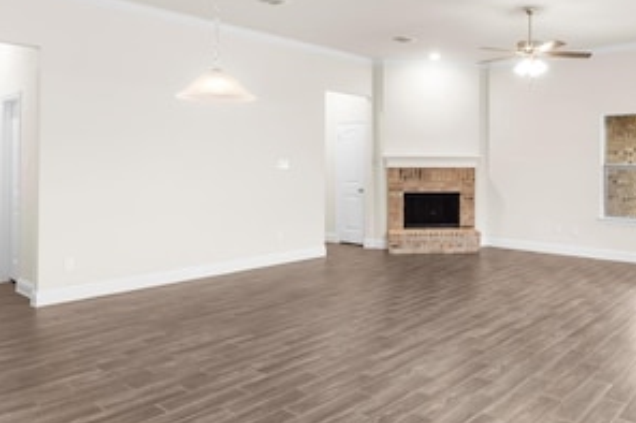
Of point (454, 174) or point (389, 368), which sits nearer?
point (389, 368)

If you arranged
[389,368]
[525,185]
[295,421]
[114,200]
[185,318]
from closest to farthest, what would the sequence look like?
[295,421]
[389,368]
[185,318]
[114,200]
[525,185]

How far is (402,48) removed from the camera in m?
7.37

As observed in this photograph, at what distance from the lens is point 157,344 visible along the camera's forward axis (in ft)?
14.8

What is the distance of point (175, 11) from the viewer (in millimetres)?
6244

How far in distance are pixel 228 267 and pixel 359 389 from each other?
4.01 m

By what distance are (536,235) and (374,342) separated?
4612 mm

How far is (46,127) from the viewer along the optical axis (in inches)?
227

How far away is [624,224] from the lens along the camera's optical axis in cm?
657

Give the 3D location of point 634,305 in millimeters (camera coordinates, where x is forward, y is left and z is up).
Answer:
(4563, -3019, -914)

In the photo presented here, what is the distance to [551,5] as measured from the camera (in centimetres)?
482

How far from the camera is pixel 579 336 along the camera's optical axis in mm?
3909

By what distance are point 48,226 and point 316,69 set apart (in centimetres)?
379

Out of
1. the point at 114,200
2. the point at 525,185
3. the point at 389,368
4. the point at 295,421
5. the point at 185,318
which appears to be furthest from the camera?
the point at 525,185

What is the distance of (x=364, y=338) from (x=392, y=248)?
13.2 ft

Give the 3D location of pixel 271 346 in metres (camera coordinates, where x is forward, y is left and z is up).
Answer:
(4.26, 0.27, -0.99)

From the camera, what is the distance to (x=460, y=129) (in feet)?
26.7

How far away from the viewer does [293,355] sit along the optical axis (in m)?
4.03

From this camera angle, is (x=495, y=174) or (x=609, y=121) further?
(x=495, y=174)

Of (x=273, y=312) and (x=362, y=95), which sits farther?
(x=362, y=95)

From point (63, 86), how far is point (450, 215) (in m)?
5.48

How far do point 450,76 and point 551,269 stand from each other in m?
3.53

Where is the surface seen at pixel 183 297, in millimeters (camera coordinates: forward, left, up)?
(5944, 1243, -829)
